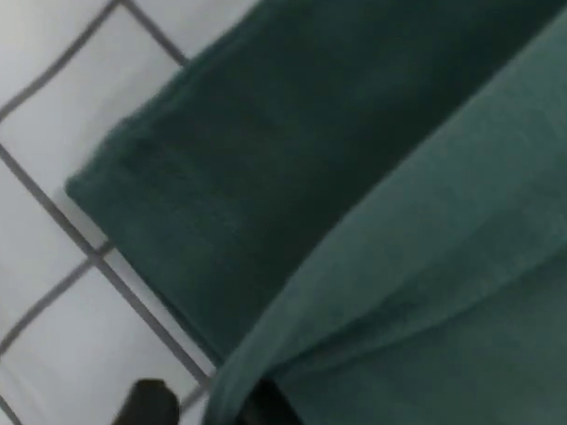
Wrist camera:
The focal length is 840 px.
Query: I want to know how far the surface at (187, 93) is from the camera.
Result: 19.0 cm.
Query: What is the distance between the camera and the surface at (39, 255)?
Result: 19.3 cm.
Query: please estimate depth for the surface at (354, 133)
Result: 18.6 cm.
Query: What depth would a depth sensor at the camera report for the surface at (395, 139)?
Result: 18.5 cm.
